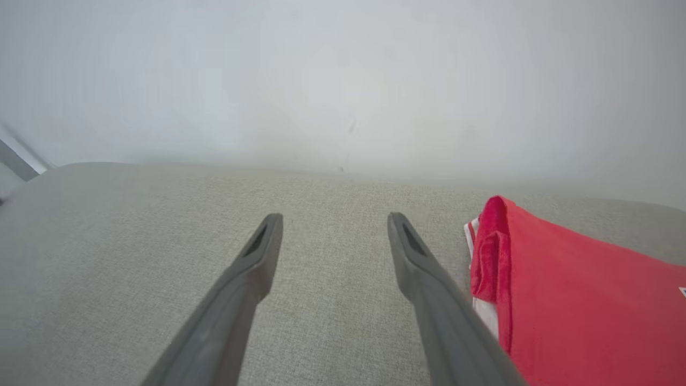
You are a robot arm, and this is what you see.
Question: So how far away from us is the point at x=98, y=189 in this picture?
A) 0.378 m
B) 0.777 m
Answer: A

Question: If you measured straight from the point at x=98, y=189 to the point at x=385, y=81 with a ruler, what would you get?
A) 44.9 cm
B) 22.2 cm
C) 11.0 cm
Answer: A

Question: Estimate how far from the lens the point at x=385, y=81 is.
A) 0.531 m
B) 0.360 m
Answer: B

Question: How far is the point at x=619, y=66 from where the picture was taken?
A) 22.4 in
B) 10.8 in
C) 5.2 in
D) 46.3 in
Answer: B

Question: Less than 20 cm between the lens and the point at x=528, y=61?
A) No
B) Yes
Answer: A

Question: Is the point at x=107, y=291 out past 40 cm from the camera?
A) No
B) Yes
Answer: A

